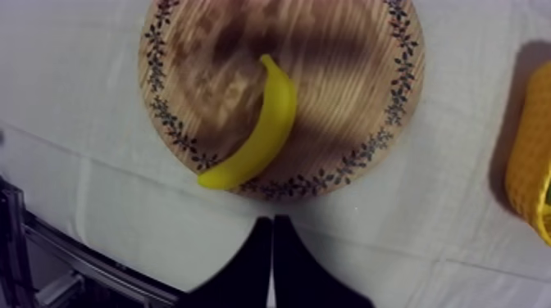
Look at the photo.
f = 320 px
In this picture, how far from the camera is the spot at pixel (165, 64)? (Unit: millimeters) 323
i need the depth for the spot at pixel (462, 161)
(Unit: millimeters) 321
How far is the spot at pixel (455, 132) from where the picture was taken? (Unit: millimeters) 316
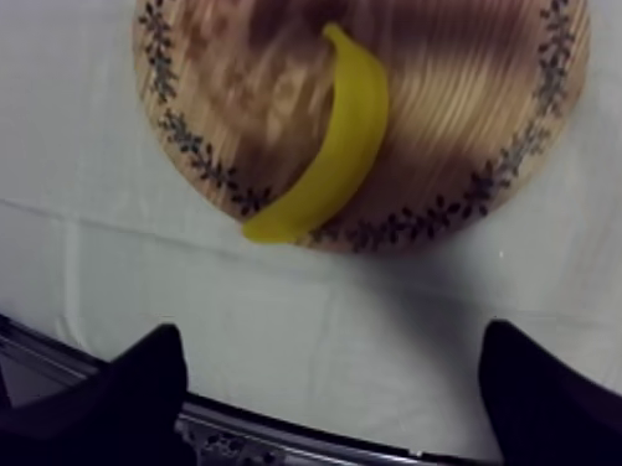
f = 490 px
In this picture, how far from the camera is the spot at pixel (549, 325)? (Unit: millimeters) 308
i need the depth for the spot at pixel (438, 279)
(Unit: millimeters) 318
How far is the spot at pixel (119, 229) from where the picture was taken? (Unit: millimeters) 371
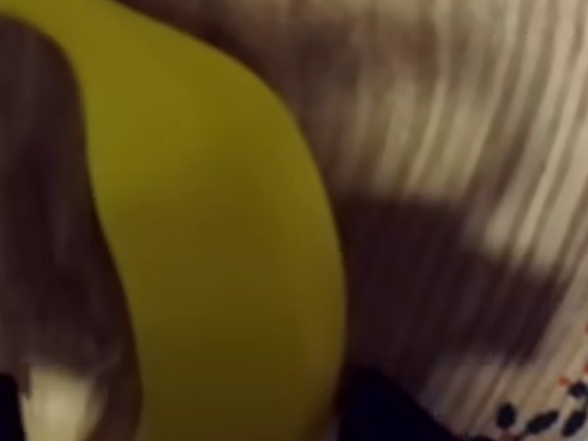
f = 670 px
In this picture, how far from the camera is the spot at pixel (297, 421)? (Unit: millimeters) 104
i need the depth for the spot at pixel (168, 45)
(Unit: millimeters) 89
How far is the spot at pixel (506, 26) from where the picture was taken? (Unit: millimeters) 102
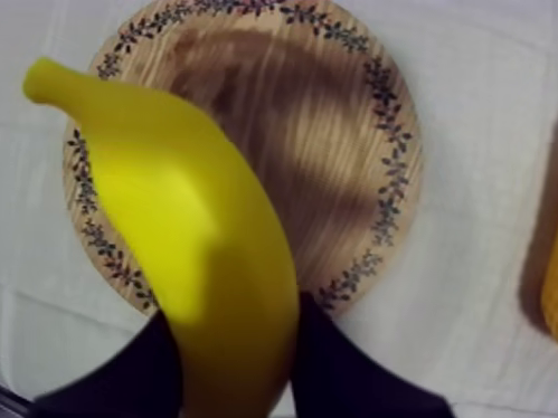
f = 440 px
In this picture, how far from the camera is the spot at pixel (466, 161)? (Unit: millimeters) 338
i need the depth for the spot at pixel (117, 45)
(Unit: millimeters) 345
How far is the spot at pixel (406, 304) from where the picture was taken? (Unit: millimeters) 354
